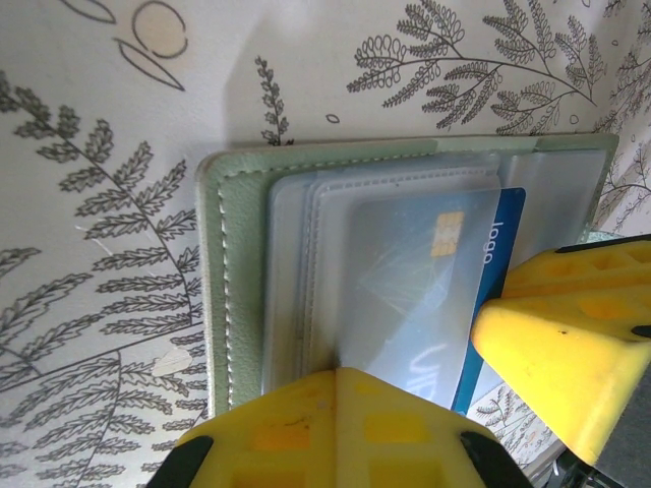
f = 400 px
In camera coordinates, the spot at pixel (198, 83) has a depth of 2.4 in.
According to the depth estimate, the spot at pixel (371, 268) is 3.5 in from the camera.
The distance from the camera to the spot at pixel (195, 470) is 2.2 in.
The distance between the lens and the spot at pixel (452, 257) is 4.1 in.
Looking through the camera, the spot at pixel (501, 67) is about 4.0 in away.
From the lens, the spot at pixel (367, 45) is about 3.0 in away.
